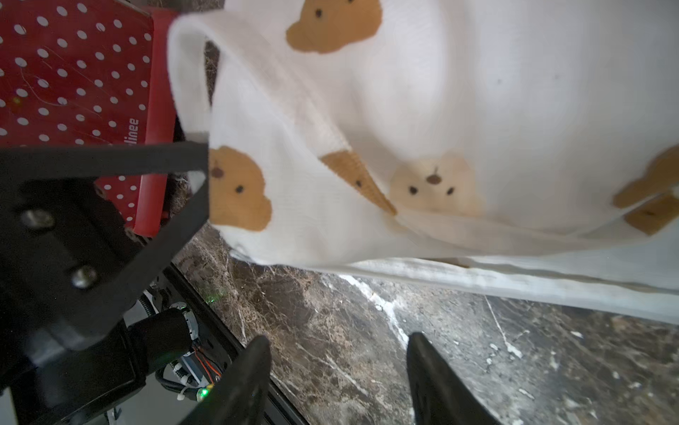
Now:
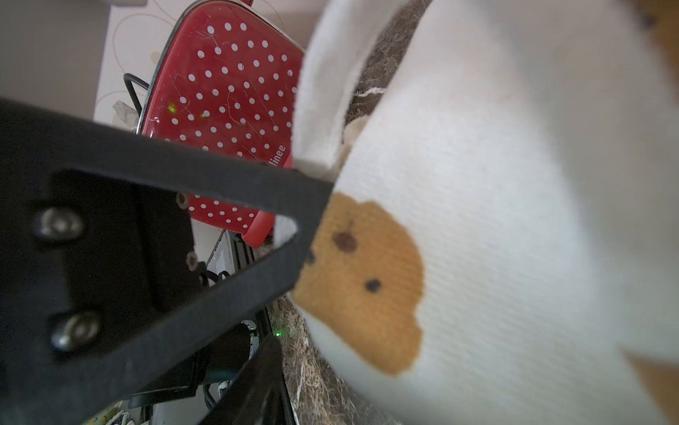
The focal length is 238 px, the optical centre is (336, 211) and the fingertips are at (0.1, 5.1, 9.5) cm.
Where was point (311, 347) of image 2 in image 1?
[240, 292]
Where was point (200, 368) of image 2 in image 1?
[142, 364]
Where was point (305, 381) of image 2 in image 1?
[245, 320]
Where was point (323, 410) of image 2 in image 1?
[265, 331]
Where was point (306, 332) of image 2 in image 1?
[233, 285]
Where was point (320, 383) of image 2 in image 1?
[257, 315]
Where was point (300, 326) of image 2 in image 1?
[225, 283]
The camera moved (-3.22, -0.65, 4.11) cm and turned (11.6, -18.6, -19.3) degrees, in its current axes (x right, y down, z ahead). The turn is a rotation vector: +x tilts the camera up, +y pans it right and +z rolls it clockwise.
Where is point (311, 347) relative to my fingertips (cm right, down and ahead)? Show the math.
In image 1: (240, 292)
Lens distortion: small, but non-square pixels can throw off triangulation
Depth by eye ≈ 25.5 cm
Right of the camera ≈ -2.7 cm
Down from the camera ≈ 13.6 cm
From the fingertips = (right, down, depth) - fingertips = (-2.7, 13.6, 25.5) - (0.1, 5.1, 9.5) = (-2.8, 8.5, 16.0) cm
Is that point where the fingertips would close? no
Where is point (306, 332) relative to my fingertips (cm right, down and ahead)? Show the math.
In image 1: (233, 285)
Lens distortion: small, but non-square pixels can throw off triangulation
Depth by eye ≈ 26.7 cm
Right of the camera ≈ -3.4 cm
Down from the camera ≈ 12.7 cm
From the fingertips = (right, down, depth) - fingertips = (-3.4, 12.7, 26.7) - (0.1, 5.1, 9.5) = (-3.5, 7.6, 17.2) cm
Is that point where the fingertips would close? no
